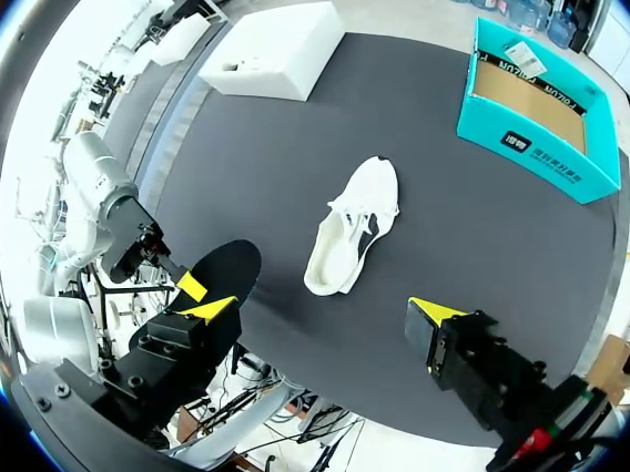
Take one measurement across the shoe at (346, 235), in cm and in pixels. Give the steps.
True span ≈ 27.7 cm
Edge pixels: (310, 291), (392, 167)
Span in the image = √((392 − 310)² + (291 − 167)²) = 149 px
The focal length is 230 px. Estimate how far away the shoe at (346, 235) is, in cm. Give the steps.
Distance = focal length × true span ÷ span in the image = 230 × 27.7 ÷ 149 = 42.8 cm
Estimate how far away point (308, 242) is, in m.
0.513
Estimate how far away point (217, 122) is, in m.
0.691
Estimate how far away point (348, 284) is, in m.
0.455
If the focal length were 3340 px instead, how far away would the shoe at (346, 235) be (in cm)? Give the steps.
Distance = focal length × true span ÷ span in the image = 3340 × 27.7 ÷ 149 = 620.9 cm
